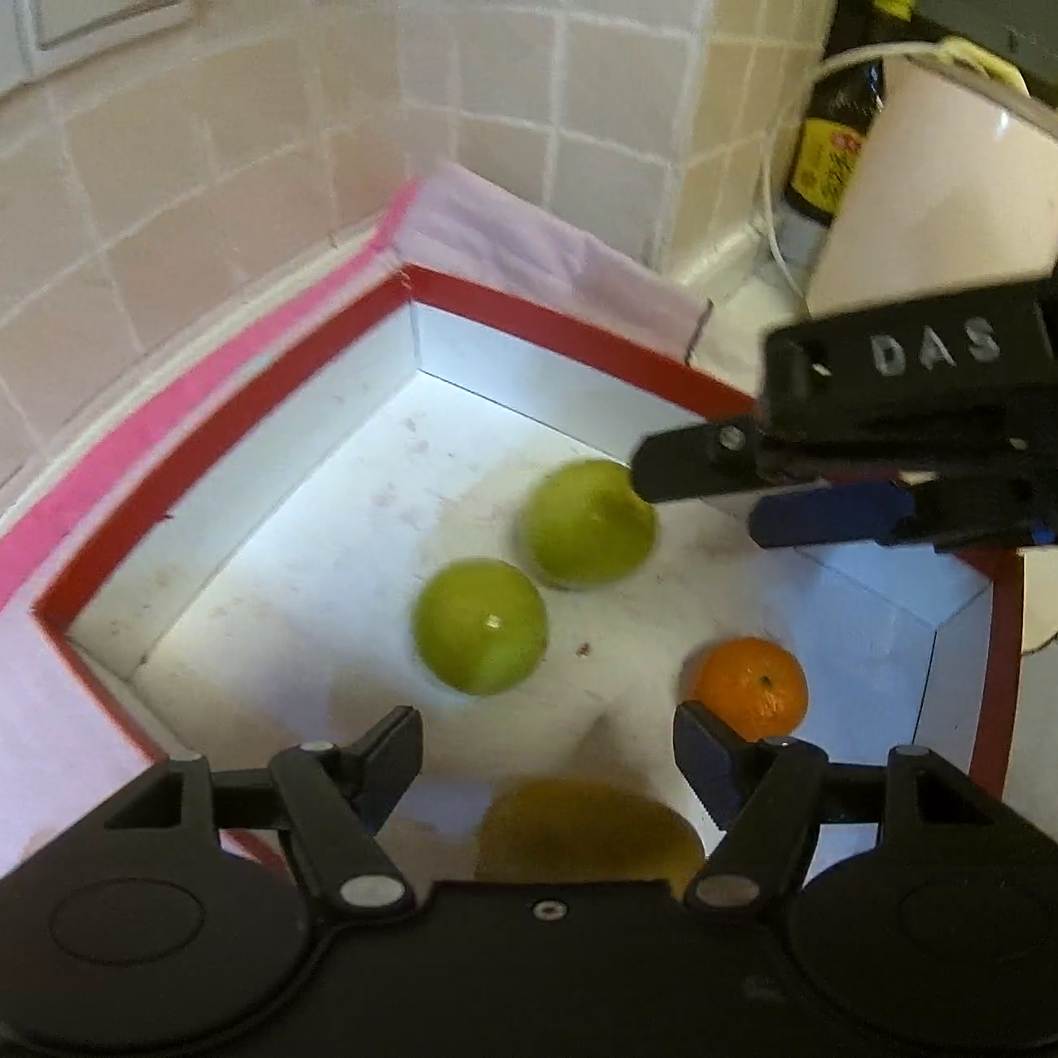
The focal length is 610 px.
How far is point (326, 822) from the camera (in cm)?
7.4
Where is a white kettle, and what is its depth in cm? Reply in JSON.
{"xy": [973, 181], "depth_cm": 23.3}
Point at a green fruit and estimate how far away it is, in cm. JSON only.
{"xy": [480, 615], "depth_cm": 19.0}
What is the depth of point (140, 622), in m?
0.201
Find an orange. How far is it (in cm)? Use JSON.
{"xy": [751, 684], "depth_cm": 19.6}
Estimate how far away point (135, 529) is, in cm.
18.3
